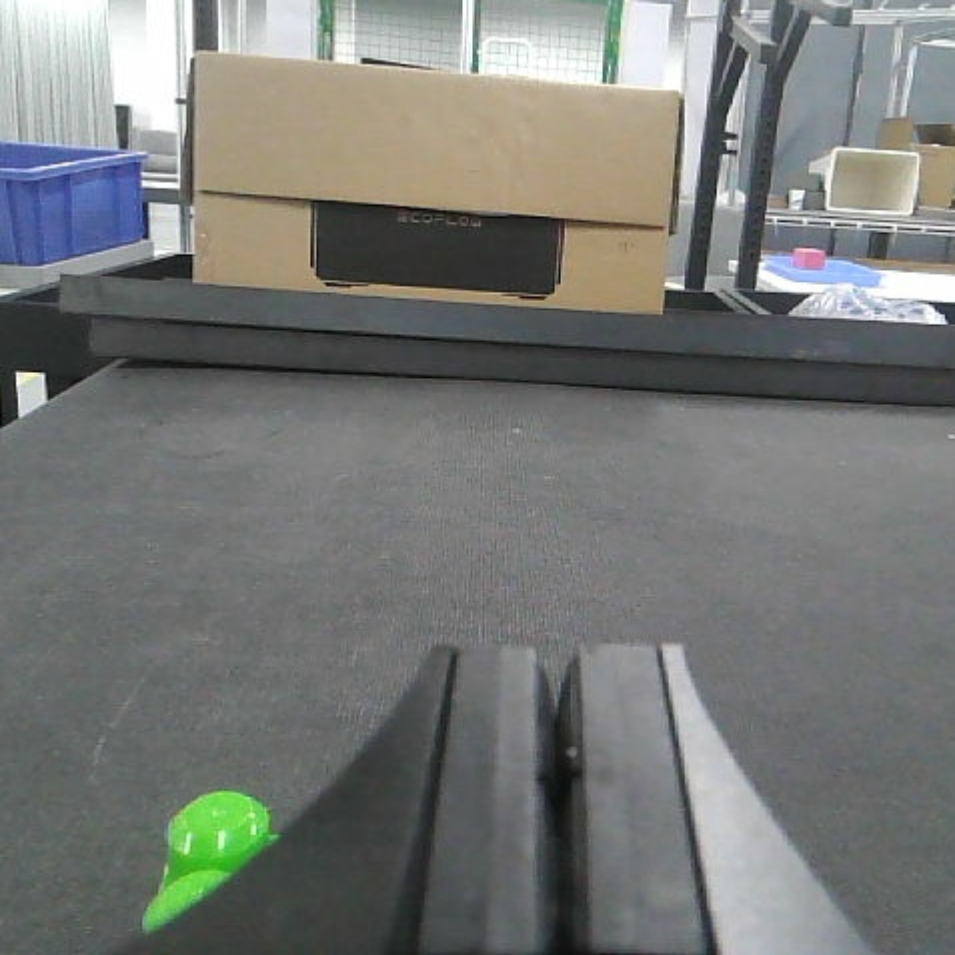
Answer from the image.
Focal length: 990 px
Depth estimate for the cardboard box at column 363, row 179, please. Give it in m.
about 0.933 m
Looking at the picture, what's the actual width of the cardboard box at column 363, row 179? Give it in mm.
about 210 mm
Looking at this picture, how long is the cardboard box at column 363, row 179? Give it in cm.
about 45.1 cm
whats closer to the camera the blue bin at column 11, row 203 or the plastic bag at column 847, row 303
the blue bin
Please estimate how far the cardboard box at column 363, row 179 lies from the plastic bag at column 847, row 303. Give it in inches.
about 41.7 in
